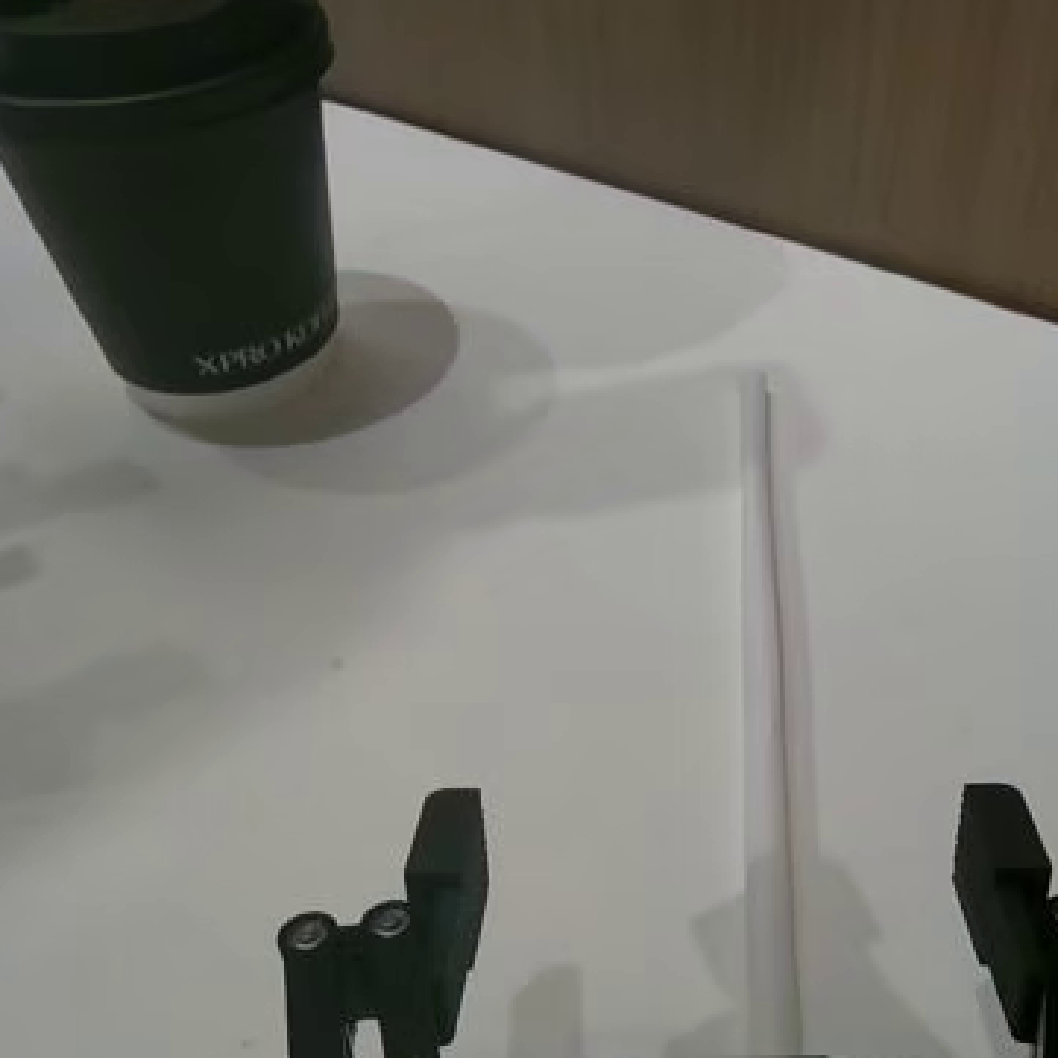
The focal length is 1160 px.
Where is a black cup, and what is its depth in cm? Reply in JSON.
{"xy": [133, 71], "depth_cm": 24.7}
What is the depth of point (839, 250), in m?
0.394
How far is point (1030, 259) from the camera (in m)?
0.357
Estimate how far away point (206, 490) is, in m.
0.299
